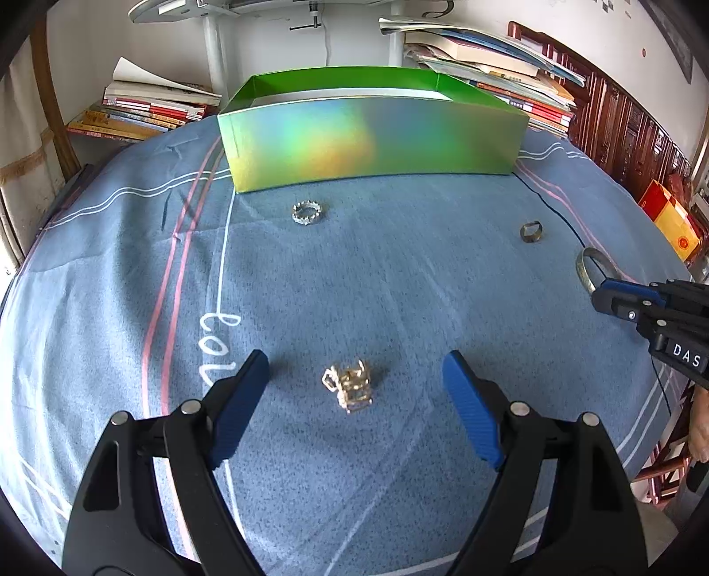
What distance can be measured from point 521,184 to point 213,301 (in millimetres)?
296

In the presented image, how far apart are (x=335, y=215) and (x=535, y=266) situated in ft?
0.490

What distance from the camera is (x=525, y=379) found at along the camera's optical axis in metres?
0.115

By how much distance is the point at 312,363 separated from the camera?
0.405 ft

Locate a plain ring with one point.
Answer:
(531, 231)

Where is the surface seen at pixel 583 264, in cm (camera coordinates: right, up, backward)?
(18.8, 1.4, -16.4)

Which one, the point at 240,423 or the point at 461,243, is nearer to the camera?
the point at 240,423

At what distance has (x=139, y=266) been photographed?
0.157 metres

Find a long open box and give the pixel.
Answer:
(372,138)

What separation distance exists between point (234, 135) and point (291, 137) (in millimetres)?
43

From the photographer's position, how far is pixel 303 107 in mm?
161

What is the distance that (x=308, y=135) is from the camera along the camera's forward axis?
0.181m

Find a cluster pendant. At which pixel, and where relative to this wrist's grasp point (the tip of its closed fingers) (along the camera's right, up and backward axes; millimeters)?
[349,387], offset (-1, -7, 29)

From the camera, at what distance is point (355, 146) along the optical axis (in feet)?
0.643

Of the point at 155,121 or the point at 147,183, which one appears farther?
the point at 155,121

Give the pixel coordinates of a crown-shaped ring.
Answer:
[310, 212]

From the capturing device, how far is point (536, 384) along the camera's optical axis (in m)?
0.112

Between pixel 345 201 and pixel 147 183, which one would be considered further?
pixel 147 183

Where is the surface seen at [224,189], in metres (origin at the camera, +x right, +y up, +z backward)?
(-0.116, 0.082, -0.216)

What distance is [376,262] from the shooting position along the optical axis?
16.3 cm

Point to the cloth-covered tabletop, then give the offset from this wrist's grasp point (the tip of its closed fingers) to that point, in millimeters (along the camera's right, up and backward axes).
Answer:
[398, 275], offset (26, 38, -27)

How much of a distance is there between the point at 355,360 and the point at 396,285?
5.1cm
